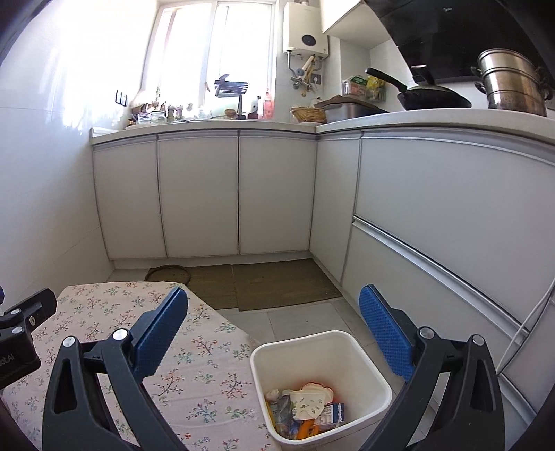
How far does the camera sit from the spot at pixel (411, 126)? Tell me briefly.
Close to 0.438 meters.

At which pixel can you see a white bin, and how far away, in m?
(364, 360), 0.337 meters

What's the z-distance of the spot at pixel (350, 73) from the camera? Tell me briefly.
1.140 meters, roughly.

